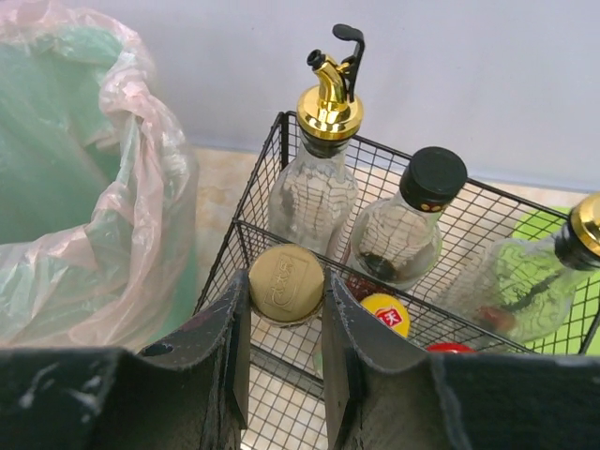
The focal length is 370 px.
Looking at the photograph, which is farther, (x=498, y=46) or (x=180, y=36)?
(x=180, y=36)

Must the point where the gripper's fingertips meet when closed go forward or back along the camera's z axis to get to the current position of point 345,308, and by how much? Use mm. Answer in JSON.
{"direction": "back", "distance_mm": 48}

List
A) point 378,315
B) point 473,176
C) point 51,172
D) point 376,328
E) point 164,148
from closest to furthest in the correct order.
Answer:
point 376,328 → point 378,315 → point 164,148 → point 51,172 → point 473,176

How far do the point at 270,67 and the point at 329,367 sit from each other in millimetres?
421

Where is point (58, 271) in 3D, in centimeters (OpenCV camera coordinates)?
(-12.5, 2.2, 18.8)

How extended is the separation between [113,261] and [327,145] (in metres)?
0.136

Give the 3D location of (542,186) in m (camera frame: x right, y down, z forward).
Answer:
(0.368, -0.064, 0.552)

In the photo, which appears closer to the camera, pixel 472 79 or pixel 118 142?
pixel 118 142

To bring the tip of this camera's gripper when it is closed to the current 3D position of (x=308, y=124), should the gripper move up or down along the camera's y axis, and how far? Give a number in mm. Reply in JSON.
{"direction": "up", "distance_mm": 73}

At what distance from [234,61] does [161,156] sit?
26.1 centimetres

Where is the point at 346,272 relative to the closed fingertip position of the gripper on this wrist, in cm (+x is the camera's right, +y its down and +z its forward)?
(3.8, 1.2, 12.1)

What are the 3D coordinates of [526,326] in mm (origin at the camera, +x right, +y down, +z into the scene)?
(143, 62, 229)

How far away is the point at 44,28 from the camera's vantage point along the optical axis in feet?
0.885

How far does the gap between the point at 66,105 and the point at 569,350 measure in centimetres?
43.5

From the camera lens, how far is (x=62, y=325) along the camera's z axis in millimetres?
204

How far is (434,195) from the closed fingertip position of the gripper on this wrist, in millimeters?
92

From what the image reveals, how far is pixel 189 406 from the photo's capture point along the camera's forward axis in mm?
52

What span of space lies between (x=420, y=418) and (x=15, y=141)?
404mm

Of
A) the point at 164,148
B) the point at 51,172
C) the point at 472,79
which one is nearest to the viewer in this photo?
the point at 164,148

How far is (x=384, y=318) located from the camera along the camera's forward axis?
0.215 meters

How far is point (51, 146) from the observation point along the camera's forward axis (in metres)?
0.337

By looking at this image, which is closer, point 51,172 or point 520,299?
point 520,299

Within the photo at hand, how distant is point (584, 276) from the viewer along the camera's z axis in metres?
0.190

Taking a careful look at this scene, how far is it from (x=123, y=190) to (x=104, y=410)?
0.201 meters

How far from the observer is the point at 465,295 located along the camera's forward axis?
258mm

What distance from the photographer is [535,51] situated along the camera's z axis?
385 mm

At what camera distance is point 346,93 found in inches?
7.13
